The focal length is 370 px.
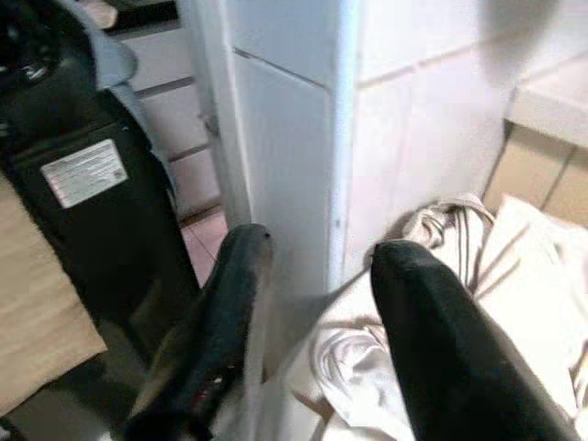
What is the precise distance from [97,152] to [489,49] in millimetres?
347

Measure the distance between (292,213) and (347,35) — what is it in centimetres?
18.0

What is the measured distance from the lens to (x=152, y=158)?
1.315 ft

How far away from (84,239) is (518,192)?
459mm

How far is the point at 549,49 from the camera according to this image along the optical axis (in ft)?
1.07

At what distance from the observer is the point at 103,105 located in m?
0.34

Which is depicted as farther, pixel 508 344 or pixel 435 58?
pixel 435 58

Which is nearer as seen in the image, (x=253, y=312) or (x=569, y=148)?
(x=253, y=312)

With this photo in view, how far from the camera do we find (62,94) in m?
0.32

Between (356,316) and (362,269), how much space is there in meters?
0.05

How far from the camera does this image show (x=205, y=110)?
364 mm

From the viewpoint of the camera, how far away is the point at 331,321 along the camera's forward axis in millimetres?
318

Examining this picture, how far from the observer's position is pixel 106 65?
34.1 centimetres

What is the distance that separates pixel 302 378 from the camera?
0.28 metres

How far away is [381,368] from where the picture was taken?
250 millimetres

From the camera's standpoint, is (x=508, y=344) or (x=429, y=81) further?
(x=429, y=81)

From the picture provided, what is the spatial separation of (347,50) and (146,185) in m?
0.28

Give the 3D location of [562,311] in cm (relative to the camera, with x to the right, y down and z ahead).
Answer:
(20.3, 7.3, 27.4)

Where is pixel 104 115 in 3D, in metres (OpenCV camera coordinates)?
(-0.175, -0.093, 0.349)

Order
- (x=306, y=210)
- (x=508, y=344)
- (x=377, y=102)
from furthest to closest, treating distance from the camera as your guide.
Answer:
(x=306, y=210), (x=377, y=102), (x=508, y=344)

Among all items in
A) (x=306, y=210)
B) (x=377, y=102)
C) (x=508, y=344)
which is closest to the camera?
(x=508, y=344)

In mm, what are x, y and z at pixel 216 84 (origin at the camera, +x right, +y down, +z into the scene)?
(-66, -116, 331)

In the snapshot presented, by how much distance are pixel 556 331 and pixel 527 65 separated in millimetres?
221
